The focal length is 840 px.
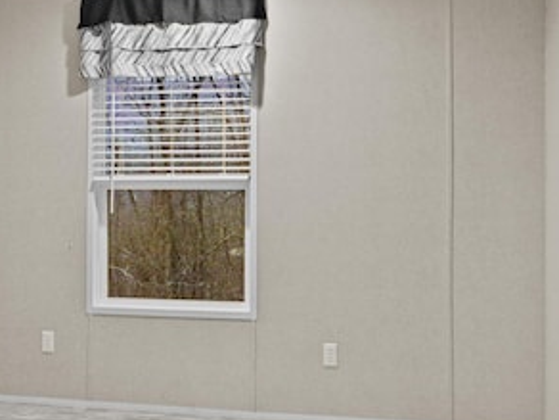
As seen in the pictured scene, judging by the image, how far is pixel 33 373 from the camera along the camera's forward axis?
16.1 feet

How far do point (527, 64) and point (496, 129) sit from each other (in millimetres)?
364

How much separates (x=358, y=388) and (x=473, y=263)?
90 cm

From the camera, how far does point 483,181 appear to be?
4.45 meters

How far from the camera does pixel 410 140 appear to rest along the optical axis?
4508mm

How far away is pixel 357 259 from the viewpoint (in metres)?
4.56

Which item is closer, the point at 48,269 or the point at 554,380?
the point at 554,380

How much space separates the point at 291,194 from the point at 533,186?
4.11 feet

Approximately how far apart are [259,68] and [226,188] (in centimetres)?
69

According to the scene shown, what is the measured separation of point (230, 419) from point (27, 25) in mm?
2570

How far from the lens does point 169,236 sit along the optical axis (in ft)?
15.9

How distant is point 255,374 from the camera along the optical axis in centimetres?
468

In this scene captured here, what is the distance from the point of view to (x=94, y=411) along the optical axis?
15.7ft

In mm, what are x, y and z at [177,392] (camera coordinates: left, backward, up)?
(585, -4767, -1034)

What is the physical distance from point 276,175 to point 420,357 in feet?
4.06

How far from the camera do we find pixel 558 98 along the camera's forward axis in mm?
3981

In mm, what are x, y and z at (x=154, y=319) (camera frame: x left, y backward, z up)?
(720, -4782, -624)

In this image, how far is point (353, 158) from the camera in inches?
179

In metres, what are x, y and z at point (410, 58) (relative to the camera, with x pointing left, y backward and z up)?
(-0.69, -4.50, 0.80)

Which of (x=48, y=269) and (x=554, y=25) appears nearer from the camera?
(x=554, y=25)
